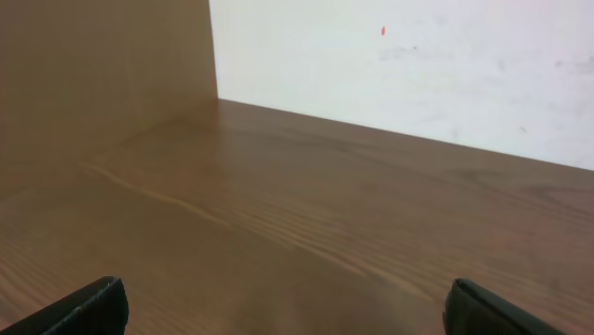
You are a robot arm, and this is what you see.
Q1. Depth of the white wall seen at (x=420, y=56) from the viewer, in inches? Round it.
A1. ~22 inches

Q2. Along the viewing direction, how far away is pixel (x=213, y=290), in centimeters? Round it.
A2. ~32 centimeters

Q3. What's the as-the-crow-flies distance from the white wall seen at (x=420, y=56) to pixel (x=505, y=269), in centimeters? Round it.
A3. ~35 centimeters

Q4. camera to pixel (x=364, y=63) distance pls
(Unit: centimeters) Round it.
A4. ~61 centimeters

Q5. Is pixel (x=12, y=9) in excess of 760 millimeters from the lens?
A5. No

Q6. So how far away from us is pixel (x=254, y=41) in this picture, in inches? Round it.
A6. ~27 inches

